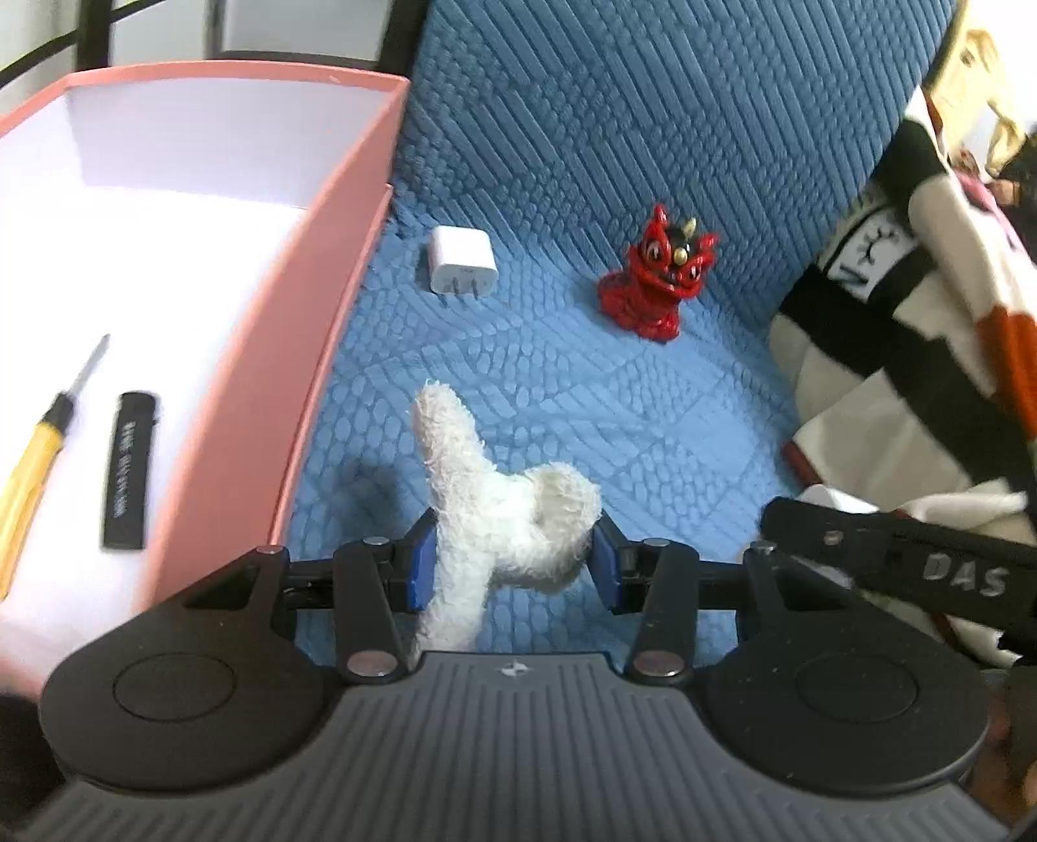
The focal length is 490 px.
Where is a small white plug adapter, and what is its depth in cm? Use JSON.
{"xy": [461, 261], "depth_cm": 30.5}
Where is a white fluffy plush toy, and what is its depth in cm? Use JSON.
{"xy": [500, 513], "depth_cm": 14.3}
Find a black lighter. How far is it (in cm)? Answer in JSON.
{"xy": [128, 474], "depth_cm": 17.4}
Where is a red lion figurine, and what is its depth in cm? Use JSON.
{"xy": [656, 279], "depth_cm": 31.4}
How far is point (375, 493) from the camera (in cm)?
22.4
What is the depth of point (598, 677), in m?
0.058
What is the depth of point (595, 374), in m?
0.318
